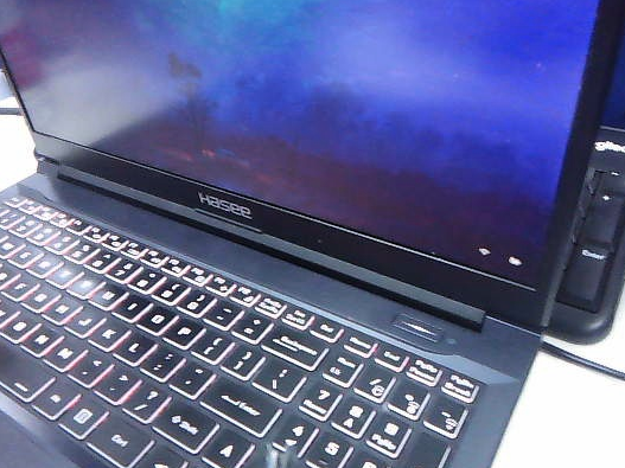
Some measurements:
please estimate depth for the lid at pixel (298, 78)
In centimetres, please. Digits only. 23.4
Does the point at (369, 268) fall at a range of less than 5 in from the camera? no
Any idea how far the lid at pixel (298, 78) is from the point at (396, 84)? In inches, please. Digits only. 1.8
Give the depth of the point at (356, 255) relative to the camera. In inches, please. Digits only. 10.7
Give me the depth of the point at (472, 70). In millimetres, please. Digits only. 189
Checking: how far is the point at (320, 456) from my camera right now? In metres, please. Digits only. 0.206
